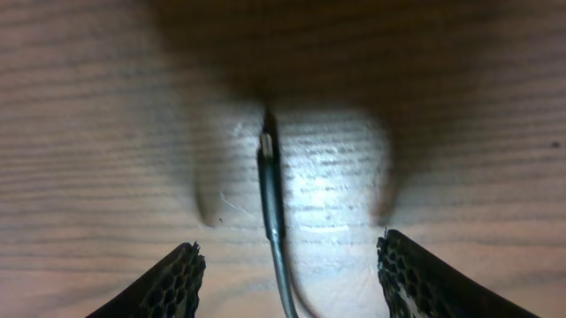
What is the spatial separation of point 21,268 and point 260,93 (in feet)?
0.46

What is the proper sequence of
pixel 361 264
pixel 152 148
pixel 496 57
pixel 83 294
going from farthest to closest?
pixel 83 294 → pixel 361 264 → pixel 152 148 → pixel 496 57

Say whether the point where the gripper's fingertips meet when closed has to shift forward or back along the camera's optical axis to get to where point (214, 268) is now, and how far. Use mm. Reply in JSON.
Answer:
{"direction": "forward", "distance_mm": 25}

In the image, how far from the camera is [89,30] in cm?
6.9

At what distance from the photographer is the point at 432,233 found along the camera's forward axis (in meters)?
0.10

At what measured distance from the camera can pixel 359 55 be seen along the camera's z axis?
0.07 meters

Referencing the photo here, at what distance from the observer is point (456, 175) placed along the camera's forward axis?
86mm

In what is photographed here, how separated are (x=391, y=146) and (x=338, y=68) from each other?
28 mm

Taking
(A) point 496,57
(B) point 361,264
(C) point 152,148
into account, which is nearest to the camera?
(A) point 496,57

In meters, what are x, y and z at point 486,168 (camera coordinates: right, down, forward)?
(0.061, 0.003, 0.084)

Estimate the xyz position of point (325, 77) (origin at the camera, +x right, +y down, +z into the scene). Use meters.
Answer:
(0.011, -0.020, 0.072)

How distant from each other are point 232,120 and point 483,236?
0.311 feet

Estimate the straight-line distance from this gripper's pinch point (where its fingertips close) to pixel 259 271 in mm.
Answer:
29

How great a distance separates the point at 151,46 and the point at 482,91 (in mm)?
83

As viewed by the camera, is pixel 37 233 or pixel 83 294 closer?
pixel 37 233

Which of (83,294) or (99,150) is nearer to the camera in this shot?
(99,150)

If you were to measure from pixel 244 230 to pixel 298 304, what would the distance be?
53 mm

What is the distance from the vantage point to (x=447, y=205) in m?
0.09

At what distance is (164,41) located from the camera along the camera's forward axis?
0.07 m

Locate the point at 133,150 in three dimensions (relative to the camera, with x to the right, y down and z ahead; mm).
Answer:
(-45, -2, 88)

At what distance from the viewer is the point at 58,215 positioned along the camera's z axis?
0.11 m

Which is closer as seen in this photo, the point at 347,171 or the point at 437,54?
the point at 437,54

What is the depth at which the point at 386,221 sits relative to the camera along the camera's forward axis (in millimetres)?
98

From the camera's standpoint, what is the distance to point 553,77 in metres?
0.07

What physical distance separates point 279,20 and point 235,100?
0.02 m

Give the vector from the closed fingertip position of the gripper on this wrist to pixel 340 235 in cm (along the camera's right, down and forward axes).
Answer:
(2.2, -0.7, 0.9)

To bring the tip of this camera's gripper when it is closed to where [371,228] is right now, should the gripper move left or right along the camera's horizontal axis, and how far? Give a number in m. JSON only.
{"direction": "right", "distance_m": 0.033}
